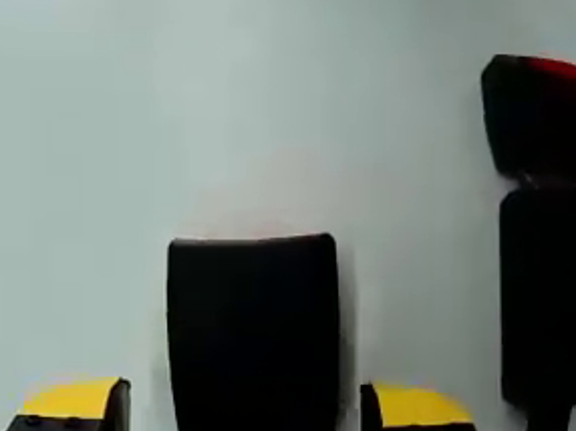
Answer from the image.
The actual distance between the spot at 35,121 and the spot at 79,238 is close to 6.7 centimetres.
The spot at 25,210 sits 16.3 centimetres from the camera.
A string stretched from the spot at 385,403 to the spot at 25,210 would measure 16.2 centimetres.
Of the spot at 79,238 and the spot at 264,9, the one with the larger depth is the spot at 264,9.
